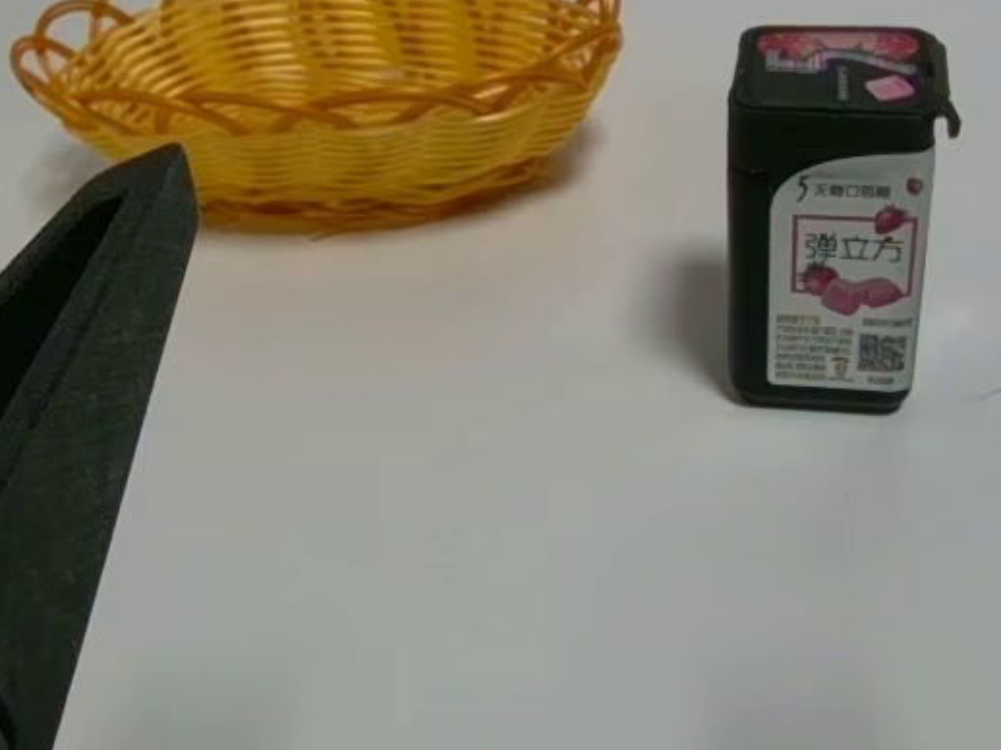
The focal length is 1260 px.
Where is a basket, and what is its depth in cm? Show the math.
Location: (399, 107)
Edges: (33, 96), (608, 71)
Span in the image = √((608 - 33)² + (96 - 71)²) = 576 px
Actual span ≈ 17.5 cm
Depth = focal length × actual span / span in the image = 1260 × 17.5 / 576 = 38.3 cm
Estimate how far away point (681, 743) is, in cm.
23.5
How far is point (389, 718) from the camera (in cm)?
24.3
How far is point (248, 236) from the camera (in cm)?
38.6
